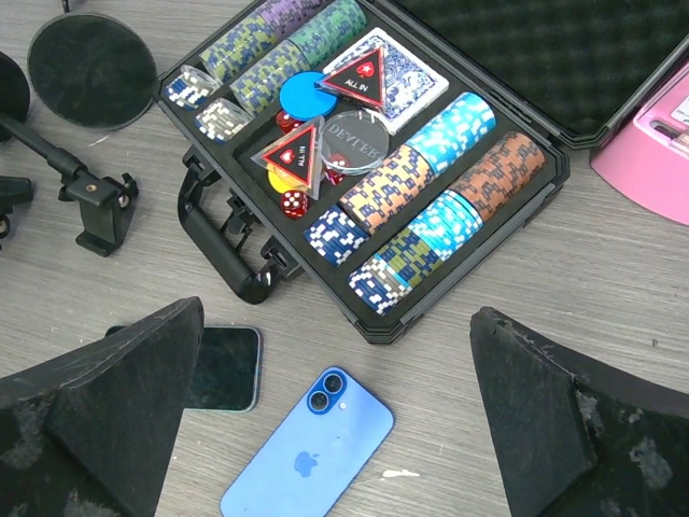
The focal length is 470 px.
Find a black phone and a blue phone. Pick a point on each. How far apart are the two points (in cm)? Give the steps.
Black phone: at (227, 368), depth ≈ 39.7 cm
Blue phone: at (297, 476), depth ≈ 36.4 cm
Gap in the image plane ≈ 9.9 cm
Depth gap = 39.7 − 36.4 = 3.3 cm
Distance = √(gap in the image plane² + depth gap²) = √(9.9² + 3.3²) = 10.4 cm
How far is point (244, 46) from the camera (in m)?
0.42
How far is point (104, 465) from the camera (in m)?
0.09
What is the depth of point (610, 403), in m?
0.07
